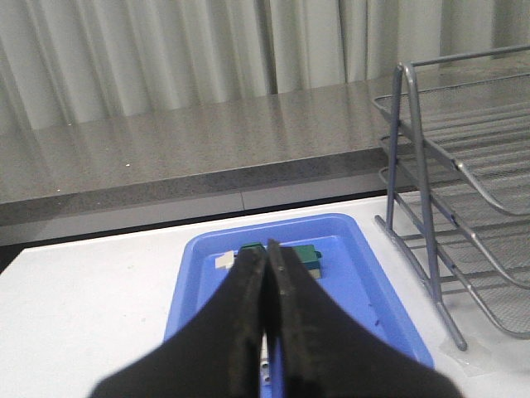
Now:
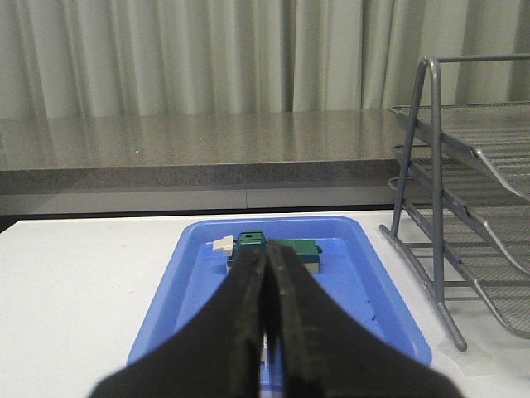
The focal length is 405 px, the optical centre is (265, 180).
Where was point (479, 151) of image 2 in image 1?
[460, 164]
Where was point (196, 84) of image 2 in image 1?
[177, 78]
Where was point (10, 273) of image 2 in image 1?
[24, 311]
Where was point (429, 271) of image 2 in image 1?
[425, 266]
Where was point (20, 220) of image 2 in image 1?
[24, 249]
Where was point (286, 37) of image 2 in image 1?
[262, 18]
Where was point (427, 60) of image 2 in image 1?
[402, 67]
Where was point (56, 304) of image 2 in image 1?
[74, 342]
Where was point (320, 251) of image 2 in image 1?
[319, 256]
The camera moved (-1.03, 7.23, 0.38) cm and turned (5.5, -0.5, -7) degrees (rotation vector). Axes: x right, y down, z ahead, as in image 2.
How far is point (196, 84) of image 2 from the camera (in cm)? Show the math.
Same point in image 1: (177, 78)
Lens distortion: small
With the camera's turn undone = (177, 78) rotated by (-5.5, 0.5, 7) degrees = (193, 109)
Disparity in y = 109 - 84 = 25 px
Pixels from centre = 109 - 180 = -71 px
Depth = (focal length * move down - pixels from centre * move ahead) / disparity = (405 * 7.23 - (-71) * 0.38) / 25 = (2928.15 - (-26.98)) / 25 = 2955.13 / 25 = 118.2 cm
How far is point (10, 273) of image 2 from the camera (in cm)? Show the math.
Same point in image 1: (24, 311)
Lens distortion: small
With the camera's turn undone = (24, 311) rotated by (-5.5, 0.5, 7) degrees = (4, 323)
Disparity in y = 323 - 273 = 50 px
Pixels from centre = 323 - 180 = 143 px
Depth = (focal length * move down - pixels from centre * move ahead) / disparity = (405 * 7.23 - 143 * 0.38) / 50 = (2928.15 - 54.34) / 50 = 2873.81 / 50 = 57.5 cm
